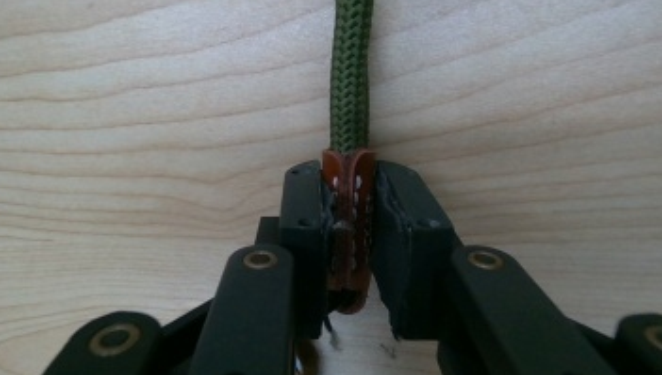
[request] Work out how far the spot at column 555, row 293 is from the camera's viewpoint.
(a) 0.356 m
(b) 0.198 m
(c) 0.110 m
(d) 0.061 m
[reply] (c) 0.110 m
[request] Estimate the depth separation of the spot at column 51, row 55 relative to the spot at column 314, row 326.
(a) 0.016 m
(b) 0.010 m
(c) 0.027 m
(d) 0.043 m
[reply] (d) 0.043 m
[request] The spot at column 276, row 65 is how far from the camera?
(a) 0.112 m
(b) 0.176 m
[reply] (a) 0.112 m
